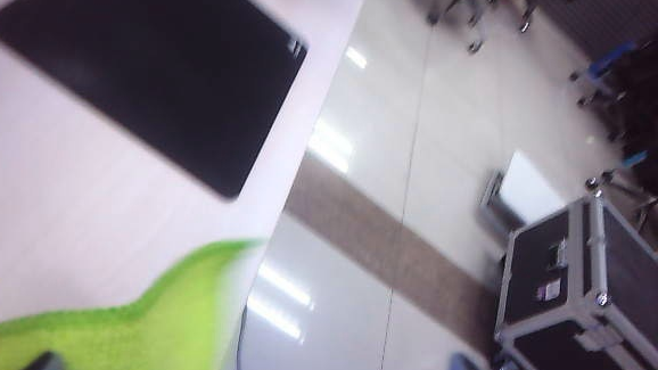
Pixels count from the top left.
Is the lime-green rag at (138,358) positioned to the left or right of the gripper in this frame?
I'd say left.
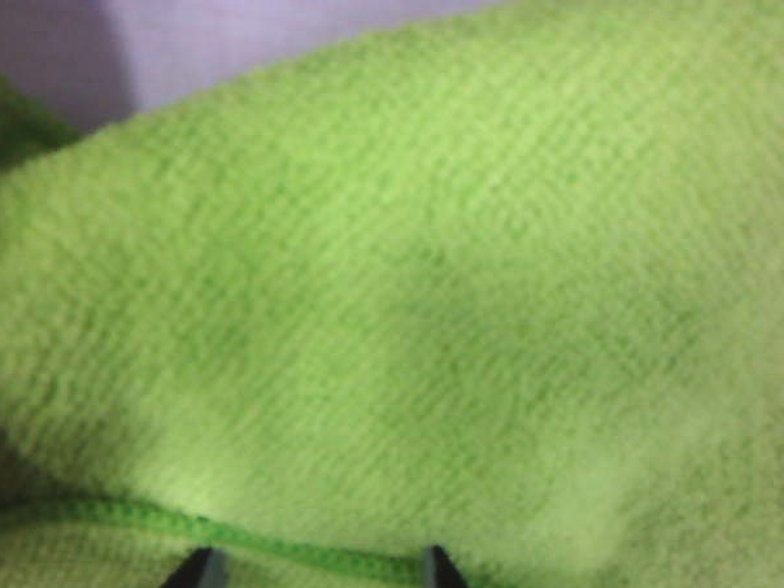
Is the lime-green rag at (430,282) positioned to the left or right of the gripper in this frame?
I'd say right.
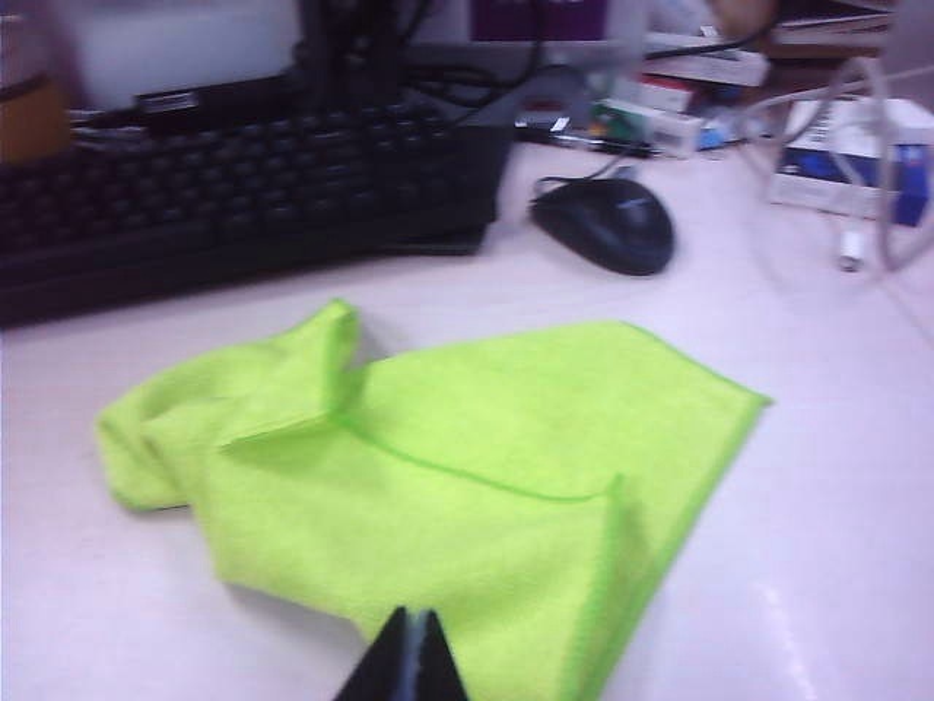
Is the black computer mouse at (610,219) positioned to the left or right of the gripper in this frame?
I'd say right.
